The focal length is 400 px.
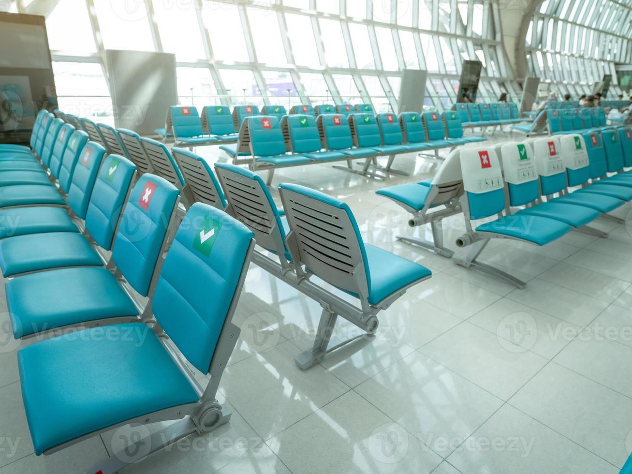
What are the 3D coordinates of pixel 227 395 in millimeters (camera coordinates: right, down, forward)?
(-368, 653, 1641)

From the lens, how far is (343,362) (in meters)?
1.91

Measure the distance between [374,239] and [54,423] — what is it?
2.70 m

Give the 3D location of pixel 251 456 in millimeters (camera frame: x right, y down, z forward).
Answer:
(-222, 754, 1369)

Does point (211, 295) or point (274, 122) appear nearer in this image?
point (211, 295)

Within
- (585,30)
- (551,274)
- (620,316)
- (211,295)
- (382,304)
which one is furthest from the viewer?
(585,30)

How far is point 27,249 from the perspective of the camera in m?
1.84

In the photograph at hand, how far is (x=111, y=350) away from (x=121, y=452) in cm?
38

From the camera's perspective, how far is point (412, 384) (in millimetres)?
1768

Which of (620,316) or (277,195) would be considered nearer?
(620,316)

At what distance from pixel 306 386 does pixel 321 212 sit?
75cm

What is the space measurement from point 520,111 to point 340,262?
48.0ft

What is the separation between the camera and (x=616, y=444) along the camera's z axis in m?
1.52

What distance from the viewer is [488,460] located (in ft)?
4.68

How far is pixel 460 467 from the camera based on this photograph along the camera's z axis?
1.39 m

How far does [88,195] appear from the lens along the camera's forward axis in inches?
83.3

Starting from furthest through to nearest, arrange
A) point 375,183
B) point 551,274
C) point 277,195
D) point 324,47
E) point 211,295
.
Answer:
1. point 324,47
2. point 375,183
3. point 277,195
4. point 551,274
5. point 211,295

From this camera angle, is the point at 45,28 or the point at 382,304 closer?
the point at 382,304

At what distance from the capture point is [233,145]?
6.93m

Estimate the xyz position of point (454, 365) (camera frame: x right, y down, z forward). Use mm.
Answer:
(650, 605, 1901)

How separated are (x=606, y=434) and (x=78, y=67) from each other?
9.35m

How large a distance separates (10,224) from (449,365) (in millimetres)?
2373

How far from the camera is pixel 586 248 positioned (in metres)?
3.46
